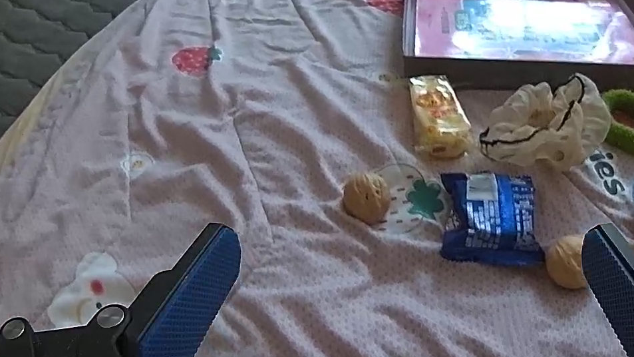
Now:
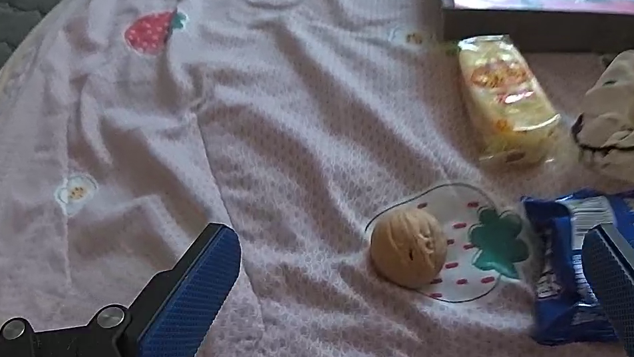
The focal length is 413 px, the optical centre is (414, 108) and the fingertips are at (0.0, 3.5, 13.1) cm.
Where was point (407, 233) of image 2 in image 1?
[365, 183]
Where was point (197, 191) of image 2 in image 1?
[234, 160]
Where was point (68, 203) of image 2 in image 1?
[131, 170]
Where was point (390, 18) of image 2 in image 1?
[369, 63]
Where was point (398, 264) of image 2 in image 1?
[359, 203]
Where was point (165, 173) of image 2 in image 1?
[211, 149]
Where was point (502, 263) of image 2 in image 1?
[426, 212]
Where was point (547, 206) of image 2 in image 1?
[453, 175]
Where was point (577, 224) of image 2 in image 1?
[469, 184]
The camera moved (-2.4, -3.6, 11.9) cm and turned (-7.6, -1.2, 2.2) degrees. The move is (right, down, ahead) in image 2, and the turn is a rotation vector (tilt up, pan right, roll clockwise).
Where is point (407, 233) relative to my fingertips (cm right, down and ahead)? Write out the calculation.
In image 1: (365, 183)
Lens distortion: small
Without the rotation = (365, 183) rotated by (7.6, 1.2, -2.2) degrees = (376, 129)
Shift in y = 129 - 233 = -104 px
Pixels from centre = 129 - 108 = 21 px
Depth = (focal length * move down - pixels from centre * move ahead) / shift = (413 * (-3.6) - 21 * 11.9) / (-104) = (-1486.8 - 249.9) / (-104) = -1736.7 / (-104) = 16.7 cm
Right of the camera = (x - centre x) * depth / focal length = (407 - 414) * 16.7 / 413 = -0.3 cm
Down from the camera = (y - centre y) * depth / focal length = (233 - 108) * 16.7 / 413 = 5.1 cm
From the fingertips = (right, down, depth) - fingertips = (-0.3, 5.1, 16.7) - (0.0, 3.5, 13.1) = (-0.3, 1.6, 3.6) cm
Between the fingers? no
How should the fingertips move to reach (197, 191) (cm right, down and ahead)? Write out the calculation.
In image 1: (234, 160)
Lens distortion: noticeable, but triangulation still works here
Without the rotation = (234, 160) rotated by (7.6, 1.2, -2.2) degrees = (247, 111)
Shift in y = 111 - 191 = -80 px
Pixels from centre = 111 - 108 = 3 px
Depth = (focal length * move down - pixels from centre * move ahead) / shift = (413 * (-3.6) - 3 * 11.9) / (-80) = (-1486.8 - 35.7) / (-80) = -1522.5 / (-80) = 19.0 cm
Right of the camera ≈ -11.3 cm
Down from the camera ≈ 4.3 cm
From the fingertips = (right, down, depth) - fingertips = (-11.3, 4.3, 19.0) - (0.0, 3.5, 13.1) = (-11.3, 0.8, 5.9) cm
Between the fingers? no
